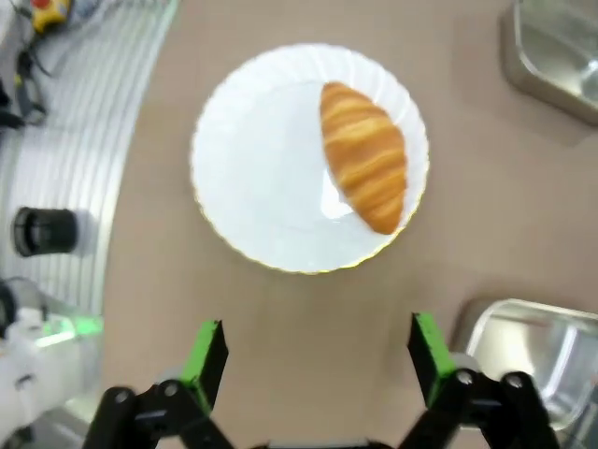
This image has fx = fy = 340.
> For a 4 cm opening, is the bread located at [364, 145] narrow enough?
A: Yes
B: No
B
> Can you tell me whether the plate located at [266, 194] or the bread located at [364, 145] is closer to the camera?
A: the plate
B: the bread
B
